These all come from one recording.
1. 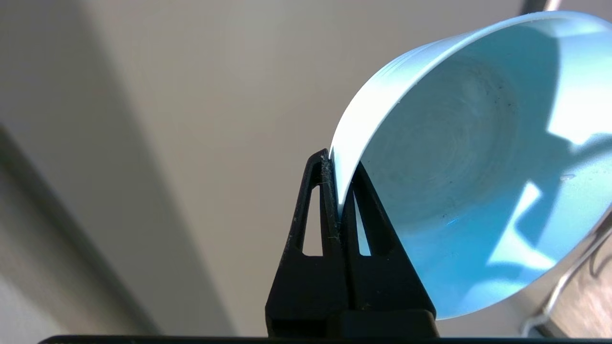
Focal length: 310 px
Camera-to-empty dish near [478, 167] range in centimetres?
17.4 cm.
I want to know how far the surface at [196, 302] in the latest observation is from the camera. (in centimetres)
27.9 cm.
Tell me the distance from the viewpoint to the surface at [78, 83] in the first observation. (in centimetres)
15.2 cm.
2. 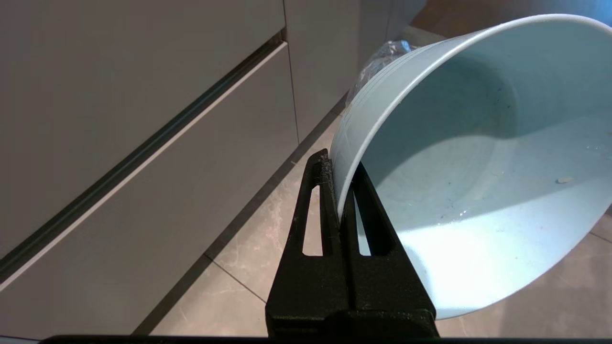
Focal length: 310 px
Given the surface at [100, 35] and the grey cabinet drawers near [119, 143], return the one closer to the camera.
The surface at [100, 35].
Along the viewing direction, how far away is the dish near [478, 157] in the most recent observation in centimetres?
20.3 cm.
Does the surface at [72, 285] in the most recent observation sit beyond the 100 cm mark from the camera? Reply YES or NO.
NO.
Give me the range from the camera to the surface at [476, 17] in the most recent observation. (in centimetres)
128.5 cm.
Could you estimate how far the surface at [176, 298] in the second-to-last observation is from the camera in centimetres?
26.6 cm.
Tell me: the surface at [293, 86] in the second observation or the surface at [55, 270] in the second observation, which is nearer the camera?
The surface at [55, 270] in the second observation.
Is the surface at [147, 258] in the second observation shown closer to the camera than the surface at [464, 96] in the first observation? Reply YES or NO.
NO.
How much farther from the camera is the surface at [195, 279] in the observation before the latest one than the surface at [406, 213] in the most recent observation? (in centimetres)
4.5 cm.
